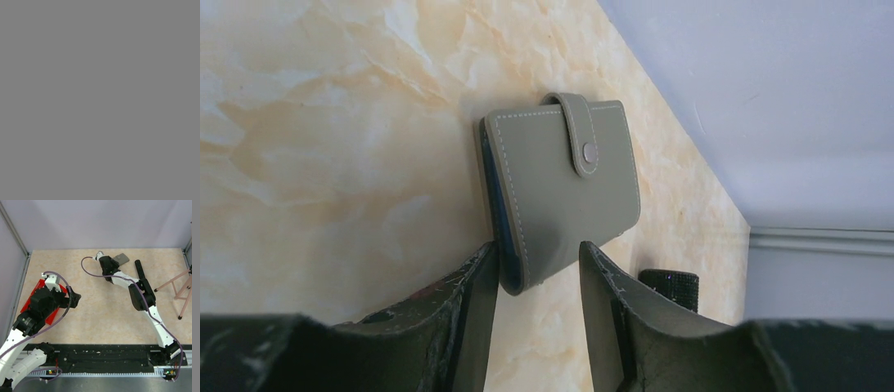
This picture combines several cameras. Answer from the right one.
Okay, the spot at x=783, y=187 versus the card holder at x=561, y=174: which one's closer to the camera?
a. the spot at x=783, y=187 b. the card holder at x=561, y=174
b
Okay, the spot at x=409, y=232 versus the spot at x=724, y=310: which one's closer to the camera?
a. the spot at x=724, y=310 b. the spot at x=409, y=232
b
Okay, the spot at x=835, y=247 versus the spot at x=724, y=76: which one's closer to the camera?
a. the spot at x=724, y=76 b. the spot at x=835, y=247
a
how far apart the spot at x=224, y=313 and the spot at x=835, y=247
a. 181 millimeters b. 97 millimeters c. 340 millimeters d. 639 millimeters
d
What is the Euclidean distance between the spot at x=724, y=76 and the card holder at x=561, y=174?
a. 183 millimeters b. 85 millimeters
a
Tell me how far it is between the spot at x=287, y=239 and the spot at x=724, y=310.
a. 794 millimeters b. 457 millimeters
b
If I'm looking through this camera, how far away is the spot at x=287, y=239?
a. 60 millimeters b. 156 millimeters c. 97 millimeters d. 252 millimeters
c
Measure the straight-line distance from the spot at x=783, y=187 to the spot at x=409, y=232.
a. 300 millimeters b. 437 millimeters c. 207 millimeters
b
